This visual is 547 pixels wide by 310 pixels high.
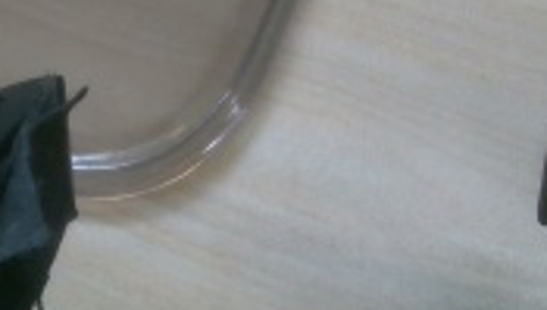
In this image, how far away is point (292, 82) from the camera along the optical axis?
15.5 centimetres

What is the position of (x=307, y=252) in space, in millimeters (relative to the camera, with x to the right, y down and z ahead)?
(7, 19, 141)

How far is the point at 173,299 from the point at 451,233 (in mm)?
57

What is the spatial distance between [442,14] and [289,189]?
55mm

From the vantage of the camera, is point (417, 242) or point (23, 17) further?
point (23, 17)

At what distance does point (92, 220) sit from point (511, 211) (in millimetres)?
87

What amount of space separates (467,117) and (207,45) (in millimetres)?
61

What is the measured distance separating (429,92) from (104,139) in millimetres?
74

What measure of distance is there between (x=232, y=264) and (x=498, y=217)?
54mm

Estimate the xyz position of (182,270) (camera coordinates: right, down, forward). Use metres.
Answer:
(-0.019, 0.023, 0.142)

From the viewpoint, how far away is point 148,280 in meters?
0.142

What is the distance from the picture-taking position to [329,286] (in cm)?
13.9

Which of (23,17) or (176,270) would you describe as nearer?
(176,270)

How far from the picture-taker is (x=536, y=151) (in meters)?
0.145

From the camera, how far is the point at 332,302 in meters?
0.138

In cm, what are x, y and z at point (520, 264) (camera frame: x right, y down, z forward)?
(4.8, 2.1, 13.7)

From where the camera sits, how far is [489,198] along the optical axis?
14.2 centimetres

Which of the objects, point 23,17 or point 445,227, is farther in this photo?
point 23,17

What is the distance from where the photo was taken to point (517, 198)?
0.465 ft

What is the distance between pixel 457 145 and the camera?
5.77 inches

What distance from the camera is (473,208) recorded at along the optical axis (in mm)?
142
